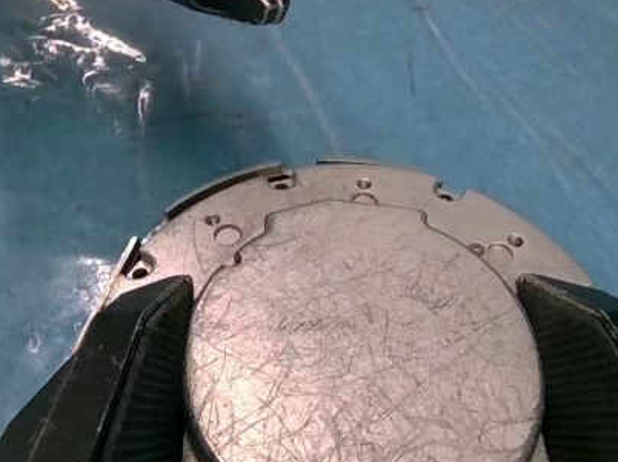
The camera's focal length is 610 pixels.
From the lens, pixel (303, 346) is about 0.09 metres away.
From the lens, pixel (206, 39) is about 0.21 metres away.
From the lens, the lid at (363, 361) is about 0.09 metres away.
From the lens, pixel (179, 316) is about 0.09 metres away.
From the lens, pixel (354, 122) is about 0.19 metres away.
